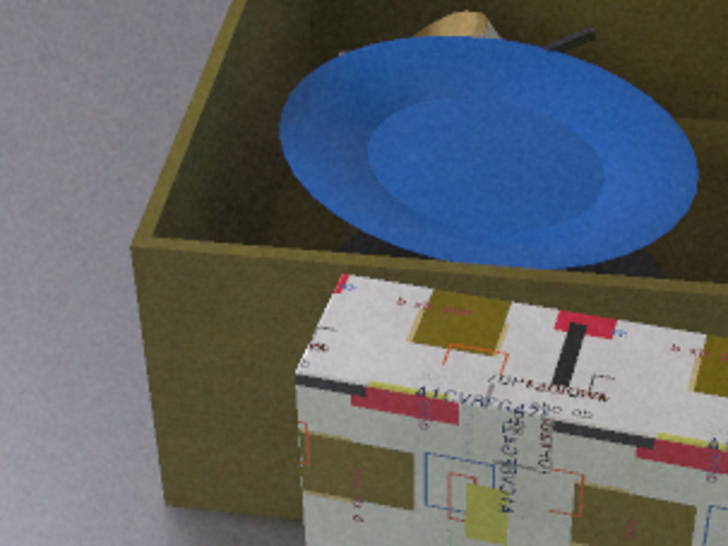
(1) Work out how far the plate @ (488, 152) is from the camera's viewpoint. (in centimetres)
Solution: 96.5cm
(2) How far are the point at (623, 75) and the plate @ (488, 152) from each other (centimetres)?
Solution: 25.1cm
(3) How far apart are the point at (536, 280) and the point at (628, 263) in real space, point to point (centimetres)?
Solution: 26.2cm
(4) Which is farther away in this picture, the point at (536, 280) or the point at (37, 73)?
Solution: The point at (37, 73)
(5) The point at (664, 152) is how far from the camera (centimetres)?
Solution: 96.4cm
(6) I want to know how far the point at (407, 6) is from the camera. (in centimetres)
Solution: 117.8cm
